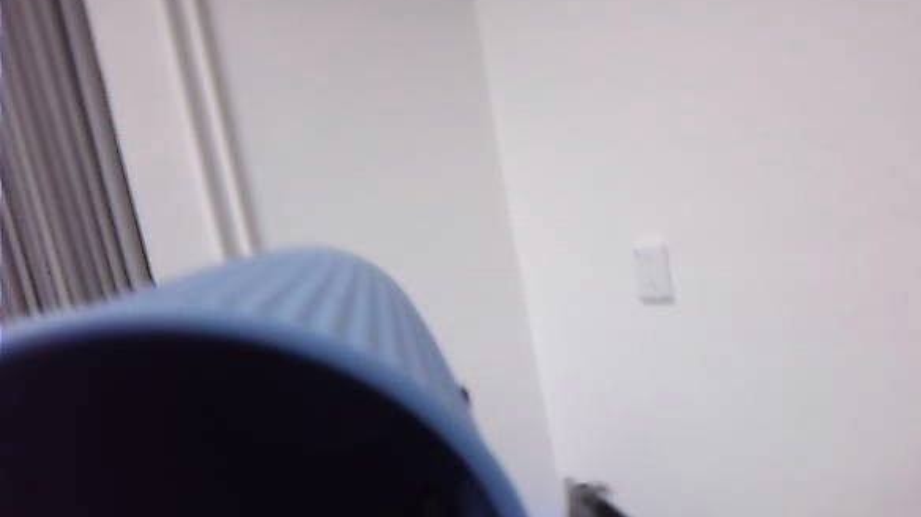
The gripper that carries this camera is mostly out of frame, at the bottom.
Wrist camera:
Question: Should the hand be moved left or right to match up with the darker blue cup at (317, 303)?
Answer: left

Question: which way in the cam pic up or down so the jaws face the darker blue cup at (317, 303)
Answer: up

